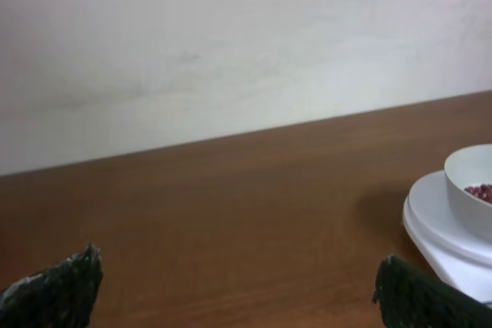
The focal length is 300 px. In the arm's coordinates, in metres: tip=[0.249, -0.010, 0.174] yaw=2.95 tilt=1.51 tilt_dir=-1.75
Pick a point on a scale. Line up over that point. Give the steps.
Scale: at (486, 270)
Spot straight below the gripper: below the picture
Gap right in the picture ≈ 0.186 m
Gap up in the picture ≈ 0.111 m
Picture right, in the arm's axes = (cos(yaw), sin(yaw)) = (cos(2.95), sin(2.95)) = (-0.982, 0.190)
Picture up, in the arm's axes = (-sin(yaw), cos(yaw)) = (-0.190, -0.982)
Move = gap right × picture right + gap up × picture up = 0.186 × (-0.982, 0.190) + 0.111 × (-0.190, -0.982) = (-0.204, -0.074) m
New position = tip + move = (0.249, -0.010) + (-0.204, -0.074) = (0.045, -0.084) m
Distance to move = √((-0.204)² + (-0.074)²) = 0.217 m
Lined up to begin with (within 0.02 m)? 0.217 ≥ 0.02, so no
